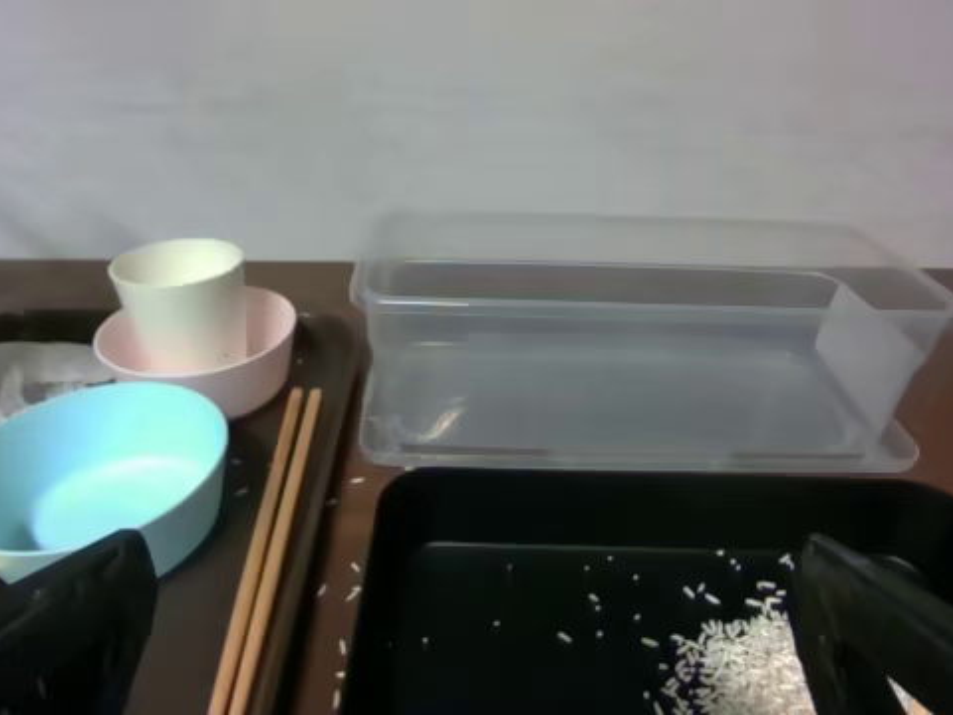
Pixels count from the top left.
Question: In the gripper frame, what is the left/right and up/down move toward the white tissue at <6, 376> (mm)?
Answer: Left: 276 millimetres, down: 101 millimetres

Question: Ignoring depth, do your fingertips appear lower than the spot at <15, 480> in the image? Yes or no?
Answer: Yes

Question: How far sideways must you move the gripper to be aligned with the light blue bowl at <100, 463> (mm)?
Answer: Left: 195 millimetres

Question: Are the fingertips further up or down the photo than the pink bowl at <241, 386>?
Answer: Down

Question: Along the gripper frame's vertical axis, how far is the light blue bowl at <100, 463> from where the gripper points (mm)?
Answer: Down: 124 millimetres

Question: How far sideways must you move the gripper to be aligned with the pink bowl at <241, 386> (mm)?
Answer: Left: 133 millimetres

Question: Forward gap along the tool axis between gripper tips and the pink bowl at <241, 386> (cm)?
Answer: Approximately 26.6 centimetres

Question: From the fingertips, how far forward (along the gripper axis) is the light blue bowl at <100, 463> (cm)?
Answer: Approximately 21.4 centimetres

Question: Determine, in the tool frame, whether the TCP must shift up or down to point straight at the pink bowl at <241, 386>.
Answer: Down

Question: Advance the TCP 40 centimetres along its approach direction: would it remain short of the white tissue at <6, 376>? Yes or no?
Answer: No

